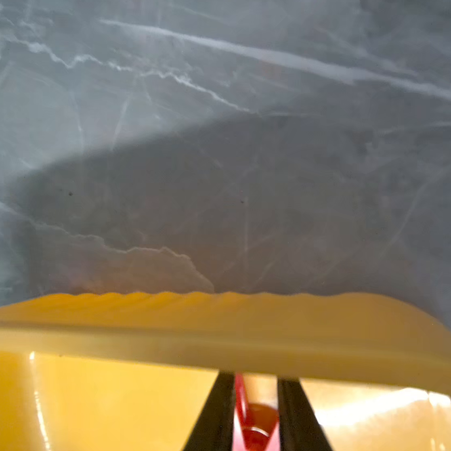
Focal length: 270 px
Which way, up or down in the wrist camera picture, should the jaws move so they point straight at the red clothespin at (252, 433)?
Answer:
down
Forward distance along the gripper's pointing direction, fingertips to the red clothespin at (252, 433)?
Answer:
0.008 m
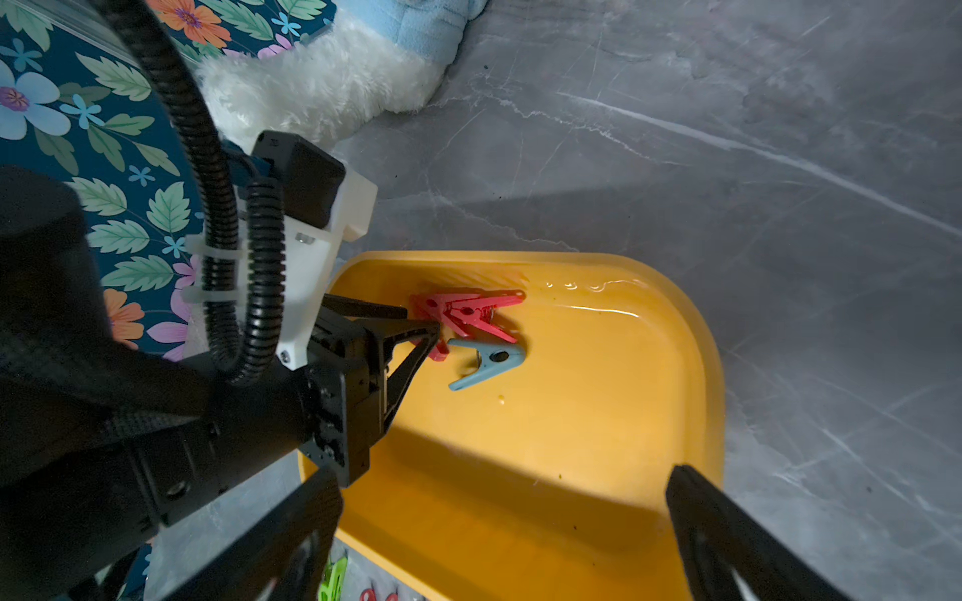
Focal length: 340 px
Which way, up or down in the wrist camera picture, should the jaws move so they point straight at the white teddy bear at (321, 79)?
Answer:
up
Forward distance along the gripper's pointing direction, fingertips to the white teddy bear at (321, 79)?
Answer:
0.196 m
